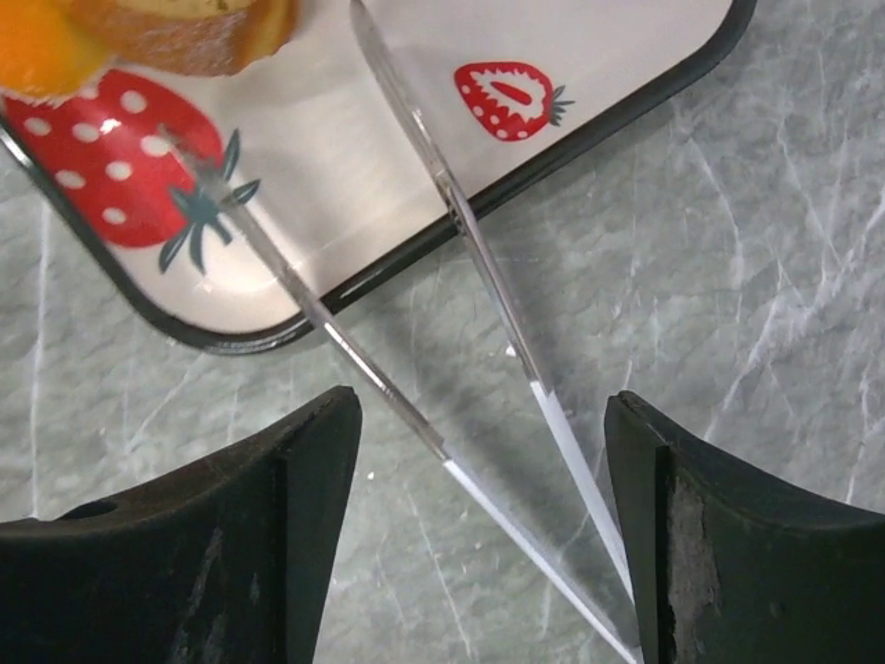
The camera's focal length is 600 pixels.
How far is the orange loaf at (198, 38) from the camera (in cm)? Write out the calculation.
Physical size ≈ 5.7 cm
Edges: (96, 38), (289, 38)
Apparent size = 289 − 96 = 193 px
Depth = focal length × physical size ÷ apparent size = 600 × 5.7 ÷ 193 = 17.7 cm
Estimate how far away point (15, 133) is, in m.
0.20
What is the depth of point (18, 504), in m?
0.24
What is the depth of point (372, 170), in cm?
22.8
